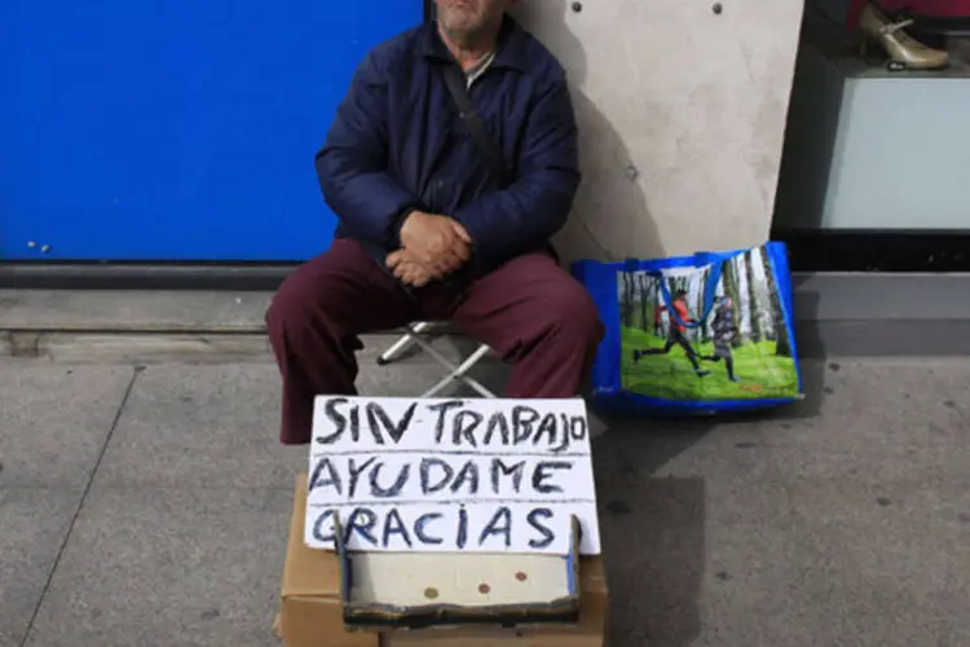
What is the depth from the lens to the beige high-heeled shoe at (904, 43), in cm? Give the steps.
Edges: (865, 4), (936, 68)
Physical size parallel to the image plane ≈ 32.3 cm
Size in pixels = √((936 − 865)² + (68 − 4)²) = 96 px
Focal length ≈ 1120 px
Depth = focal length × physical size ÷ size in pixels = 1120 × 32.3 ÷ 96 = 376.8 cm
